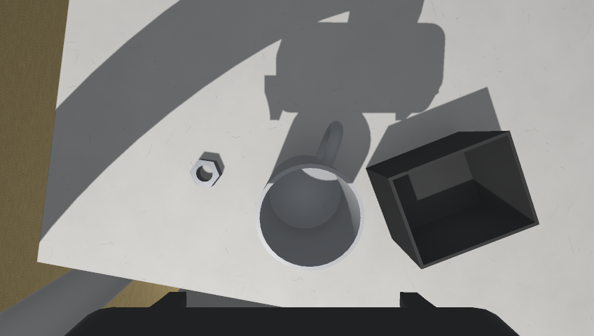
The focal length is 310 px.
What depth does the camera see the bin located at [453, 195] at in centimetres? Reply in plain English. Close to 32.4 cm.
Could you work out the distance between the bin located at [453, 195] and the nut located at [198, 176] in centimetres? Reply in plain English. About 26.2 cm.
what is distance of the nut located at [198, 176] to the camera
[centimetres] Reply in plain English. The nut located at [198, 176] sits about 31.3 cm away.
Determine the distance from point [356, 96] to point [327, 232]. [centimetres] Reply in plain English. Roughly 13.9 cm.
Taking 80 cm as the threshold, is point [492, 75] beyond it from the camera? no
